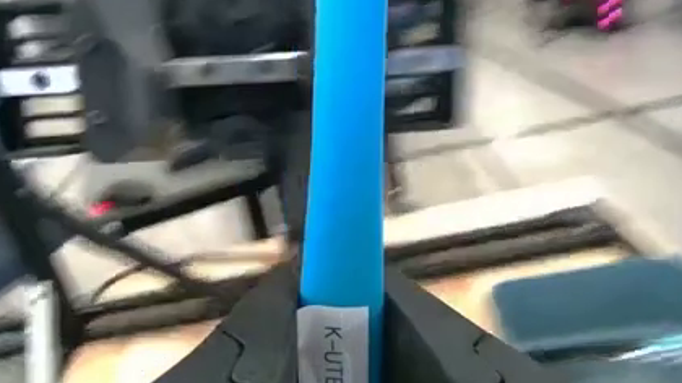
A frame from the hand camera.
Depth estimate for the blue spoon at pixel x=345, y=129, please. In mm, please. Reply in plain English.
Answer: The camera is separated from the blue spoon at pixel x=345, y=129 by 84 millimeters.
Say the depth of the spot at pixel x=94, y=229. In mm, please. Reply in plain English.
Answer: The camera is separated from the spot at pixel x=94, y=229 by 625 millimeters.
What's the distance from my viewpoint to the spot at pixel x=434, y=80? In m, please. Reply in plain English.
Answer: The spot at pixel x=434, y=80 lies at roughly 0.222 meters from the camera.
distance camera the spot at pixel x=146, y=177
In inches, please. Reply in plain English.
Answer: The spot at pixel x=146, y=177 lies at roughly 39.7 inches from the camera.
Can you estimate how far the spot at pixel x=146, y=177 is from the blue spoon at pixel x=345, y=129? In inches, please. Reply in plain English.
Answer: The blue spoon at pixel x=345, y=129 and the spot at pixel x=146, y=177 sit about 39.4 inches from each other.
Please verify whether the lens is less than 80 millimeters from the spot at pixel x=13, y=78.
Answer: no
